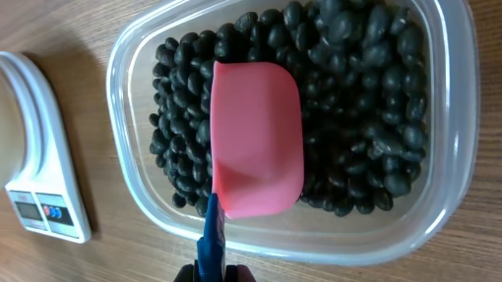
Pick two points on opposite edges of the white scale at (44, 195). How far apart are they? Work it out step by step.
Actual size ≈ 21.8 cm
Edge pixels: (6, 52), (55, 237)
Apparent size = √((55 − 6)² + (237 − 52)²) = 191 px
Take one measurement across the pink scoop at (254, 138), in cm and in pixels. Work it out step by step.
Actual size ≈ 3.8 cm
Edge pixels: (211, 140), (301, 137)
Apparent size = √((301 − 211)² + (140 − 137)²) = 90 px
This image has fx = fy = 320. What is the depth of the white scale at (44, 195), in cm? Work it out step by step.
Depth = focal length × actual size ÷ apparent size = 320 × 21.8 ÷ 191 = 36.5 cm
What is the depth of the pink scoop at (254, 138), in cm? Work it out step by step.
Depth = focal length × actual size ÷ apparent size = 320 × 3.8 ÷ 90 = 13.5 cm
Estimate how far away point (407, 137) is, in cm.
12.1
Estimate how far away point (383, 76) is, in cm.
12.4
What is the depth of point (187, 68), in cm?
15.8
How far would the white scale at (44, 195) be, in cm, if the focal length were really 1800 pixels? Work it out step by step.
Depth = focal length × actual size ÷ apparent size = 1800 × 21.8 ÷ 191 = 205.4 cm
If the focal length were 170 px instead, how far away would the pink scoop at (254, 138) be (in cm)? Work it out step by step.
Depth = focal length × actual size ÷ apparent size = 170 × 3.8 ÷ 90 = 7.2 cm
